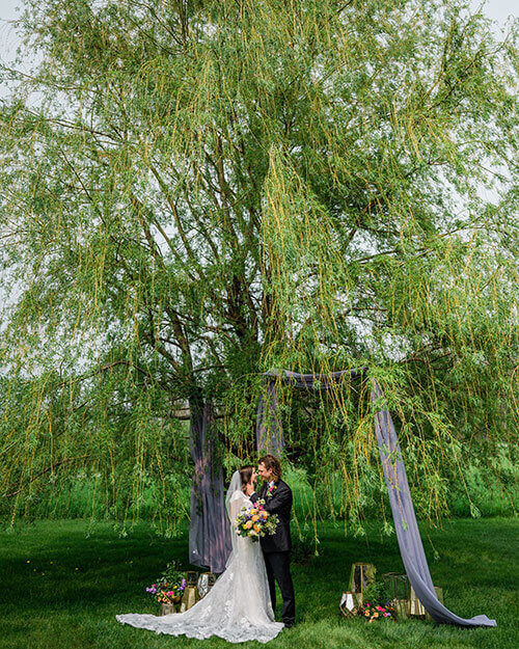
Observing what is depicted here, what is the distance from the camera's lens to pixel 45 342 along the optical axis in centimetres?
444

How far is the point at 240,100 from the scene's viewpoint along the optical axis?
5168mm

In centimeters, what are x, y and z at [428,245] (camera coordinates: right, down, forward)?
(142, -66, 450)

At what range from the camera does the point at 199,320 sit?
5.38 m

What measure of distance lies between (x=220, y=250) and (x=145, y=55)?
99.3 inches

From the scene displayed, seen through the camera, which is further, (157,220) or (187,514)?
(157,220)

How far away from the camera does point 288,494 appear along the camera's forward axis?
4539 mm

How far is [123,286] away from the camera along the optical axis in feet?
15.9

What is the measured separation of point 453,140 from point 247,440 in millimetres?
3359

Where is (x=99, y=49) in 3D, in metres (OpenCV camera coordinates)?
(-1.79, -3.07, 5.99)

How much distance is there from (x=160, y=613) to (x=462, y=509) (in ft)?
34.5

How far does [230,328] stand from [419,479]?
2.47 metres

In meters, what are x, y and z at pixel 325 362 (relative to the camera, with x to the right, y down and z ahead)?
(0.52, 0.30, 4.19)

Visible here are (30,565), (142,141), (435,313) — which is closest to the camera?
(435,313)

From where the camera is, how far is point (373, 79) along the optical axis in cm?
537

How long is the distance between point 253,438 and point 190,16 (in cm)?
500

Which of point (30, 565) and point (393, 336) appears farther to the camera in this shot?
point (30, 565)

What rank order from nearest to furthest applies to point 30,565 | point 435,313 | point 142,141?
point 435,313 < point 142,141 < point 30,565

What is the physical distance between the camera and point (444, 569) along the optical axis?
25.3 feet

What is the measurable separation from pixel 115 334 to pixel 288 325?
154 centimetres

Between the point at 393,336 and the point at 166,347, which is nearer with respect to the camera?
the point at 393,336

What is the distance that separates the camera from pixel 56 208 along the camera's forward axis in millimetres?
4840

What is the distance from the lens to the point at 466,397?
4.82 m
